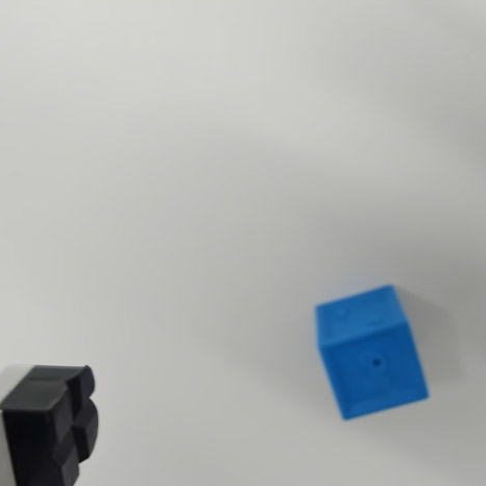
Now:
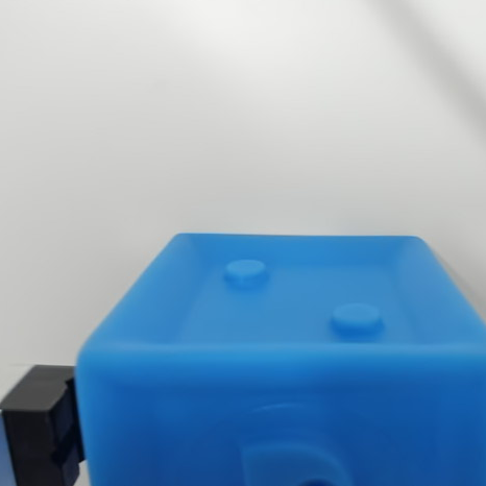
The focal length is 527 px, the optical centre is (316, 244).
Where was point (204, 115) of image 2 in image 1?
[315, 271]
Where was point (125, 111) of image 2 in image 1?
[292, 277]
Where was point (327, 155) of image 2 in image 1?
[354, 271]
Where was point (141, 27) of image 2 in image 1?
[291, 254]
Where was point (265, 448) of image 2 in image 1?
[361, 354]
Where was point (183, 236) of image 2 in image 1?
[318, 307]
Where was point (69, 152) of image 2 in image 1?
[279, 293]
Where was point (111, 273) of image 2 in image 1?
[299, 324]
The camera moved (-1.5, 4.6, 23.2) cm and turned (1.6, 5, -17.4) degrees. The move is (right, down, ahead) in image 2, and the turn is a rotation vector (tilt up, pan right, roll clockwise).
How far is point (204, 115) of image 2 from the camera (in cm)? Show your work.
Same point in image 1: (315, 271)
Lens distortion: small
With the camera's turn undone = (315, 271) rotated by (-1.6, -5, 17.4) degrees = (259, 277)
Disparity in y = 277 - 115 = 162 px
Pixels from centre = 277 - 244 = 33 px
Depth = (focal length * move down - pixels from centre * move ahead) / disparity = (527 * 4.6 - 33 * 23.2) / 162 = (2424.2 - 765.6) / 162 = 1658.6 / 162 = 10.2 cm
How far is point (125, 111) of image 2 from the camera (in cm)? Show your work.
Same point in image 1: (292, 277)
Lens distortion: small
With the camera's turn undone = (292, 277) rotated by (-1.6, -5, 17.4) degrees = (235, 276)
Disparity in y = 276 - 111 = 165 px
Pixels from centre = 276 - 244 = 32 px
Depth = (focal length * move down - pixels from centre * move ahead) / disparity = (527 * 4.6 - 32 * 23.2) / 165 = (2424.2 - 742.4) / 165 = 1681.8 / 165 = 10.2 cm
